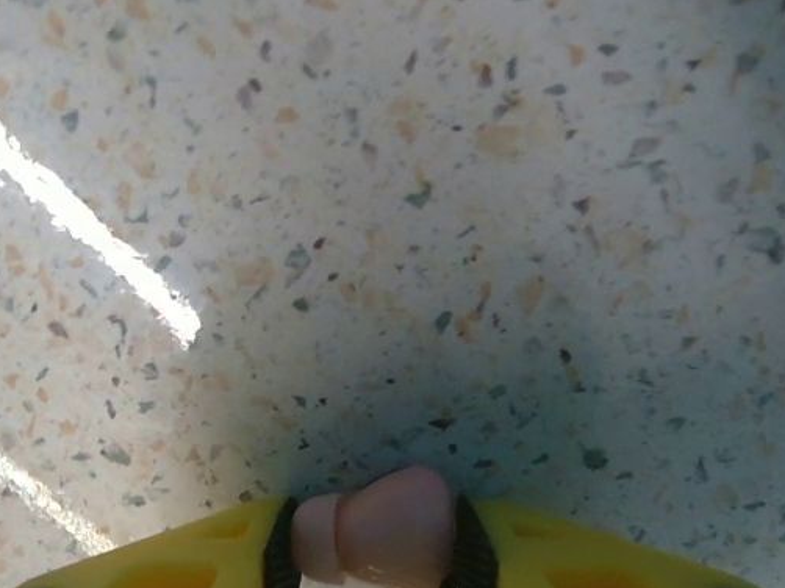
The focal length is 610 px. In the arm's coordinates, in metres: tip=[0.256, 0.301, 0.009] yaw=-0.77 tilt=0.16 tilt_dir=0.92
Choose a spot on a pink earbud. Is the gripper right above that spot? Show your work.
Pink earbud: pixel (385, 535)
Spot straight below the gripper: (377, 527)
Offset right in the image ≈ 0.002 m
Offset up in the image ≈ 0.006 m
Image right, in the arm's axes = (cos(yaw), sin(yaw)) = (cos(-0.77), sin(-0.77)) = (0.718, -0.696)
Image up, in the arm's axes = (-sin(yaw), cos(yaw)) = (0.696, 0.718)
Move = offset right * image right + offset up * image up = 0.002 * (0.718, -0.696) + 0.006 * (0.696, 0.718) = (0.006, 0.003) m
Target = tip + move = (0.256, 0.301) + (0.006, 0.003) = (0.262, 0.304) m
Length of the move = sqrt(0.006^2 + 0.003^2) = 0.007 m
Lined up (within 0.02 m)? 0.007 < 0.02, so yes
